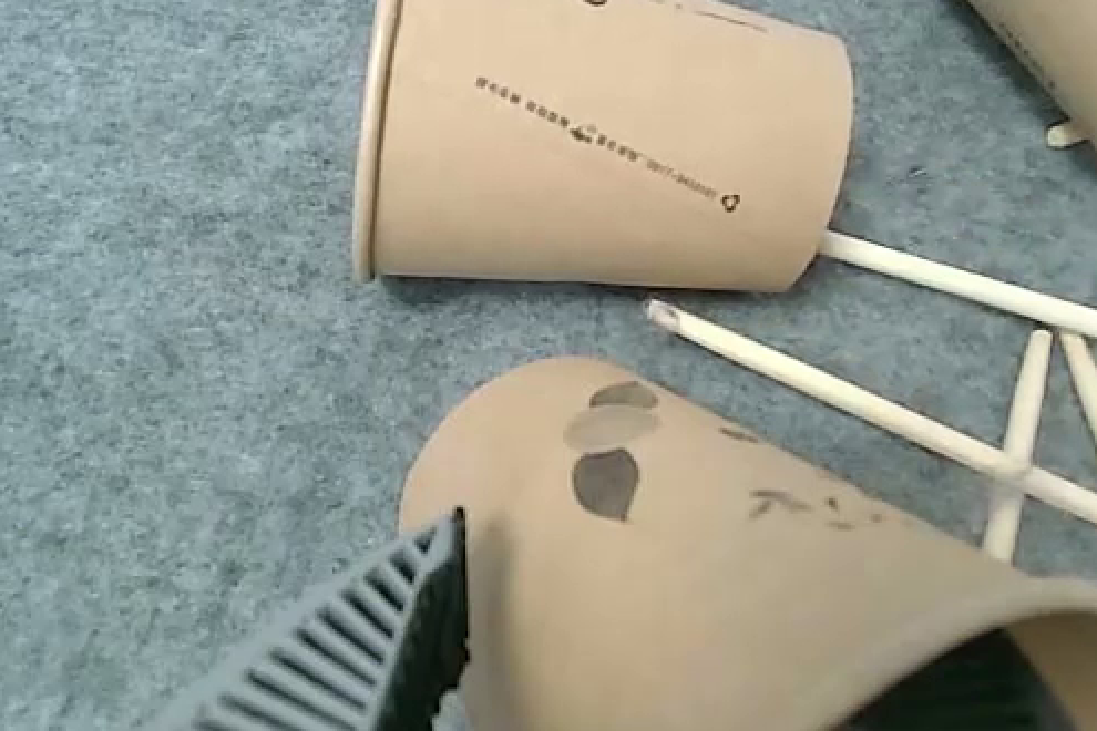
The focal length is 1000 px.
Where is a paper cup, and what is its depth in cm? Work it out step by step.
Pixel: (577, 120)
Edge pixels: (366, 85), (846, 138)
Span in the image = sqrt((846 - 366)^2 + (138 - 85)^2) = 483 px
Real span ≈ 8.6 cm
Depth = focal length * real span / span in the image = 1000 * 8.6 / 483 = 17.8 cm
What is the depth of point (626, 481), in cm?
12.7
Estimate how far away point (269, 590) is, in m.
0.187
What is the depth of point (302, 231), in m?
0.231
